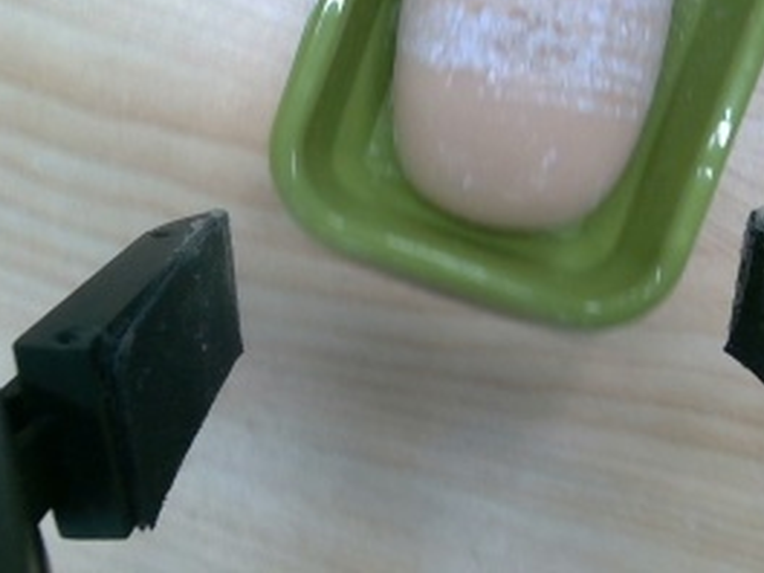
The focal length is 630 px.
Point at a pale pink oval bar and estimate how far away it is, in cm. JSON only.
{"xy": [533, 39], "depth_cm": 12.6}
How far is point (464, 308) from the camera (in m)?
0.162
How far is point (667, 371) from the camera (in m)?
0.176
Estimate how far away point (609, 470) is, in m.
0.179
